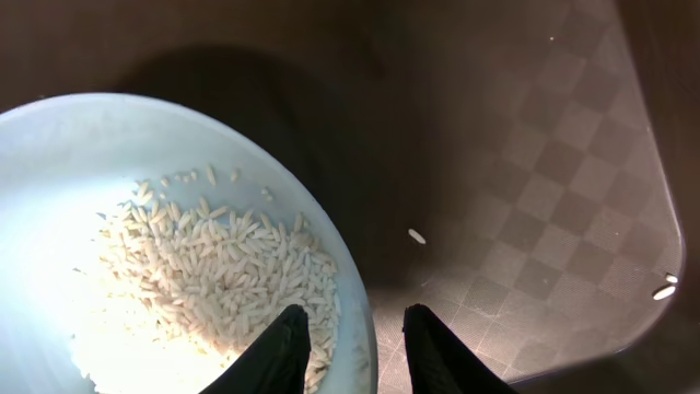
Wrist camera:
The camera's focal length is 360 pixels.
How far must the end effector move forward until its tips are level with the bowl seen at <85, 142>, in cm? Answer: 2
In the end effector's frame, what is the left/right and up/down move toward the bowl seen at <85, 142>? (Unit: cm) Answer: 7 left; 4 up
